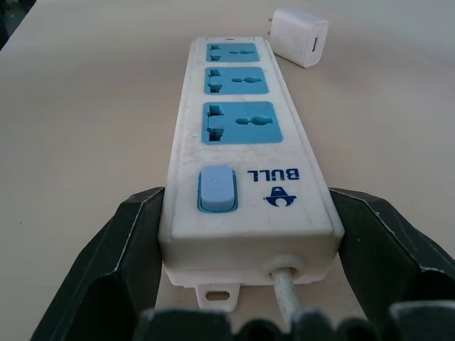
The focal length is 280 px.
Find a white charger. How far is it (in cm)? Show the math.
Pixel: (297, 31)
Edge pixels: (271, 25), (322, 46)
Size in the image = √((322 − 271)² + (46 − 25)²) = 55 px
Real size ≈ 4.5 cm
Distance from the camera = focal length × real size ÷ size in the image = 280 × 4.5 ÷ 55 = 22.9 cm
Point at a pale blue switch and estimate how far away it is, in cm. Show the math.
Pixel: (217, 193)
Edge pixels: (200, 188), (234, 188)
Size in the image = 234 − 200 = 34 px
Real size ≈ 1.0 cm
Distance from the camera = focal length × real size ÷ size in the image = 280 × 1.0 ÷ 34 = 8.2 cm
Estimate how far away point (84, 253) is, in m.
0.06
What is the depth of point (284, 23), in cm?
22.0
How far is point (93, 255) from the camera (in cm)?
6.1
